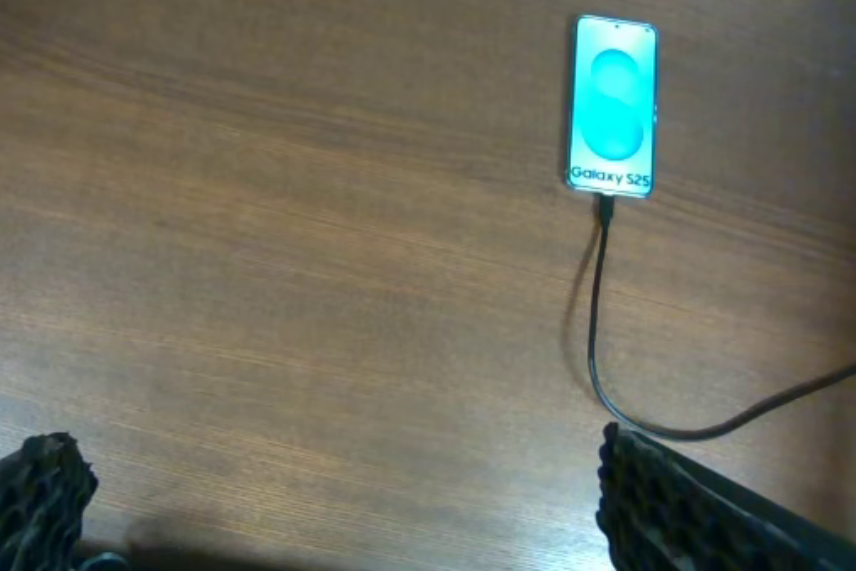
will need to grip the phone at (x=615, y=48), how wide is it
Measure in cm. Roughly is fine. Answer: 7 centimetres
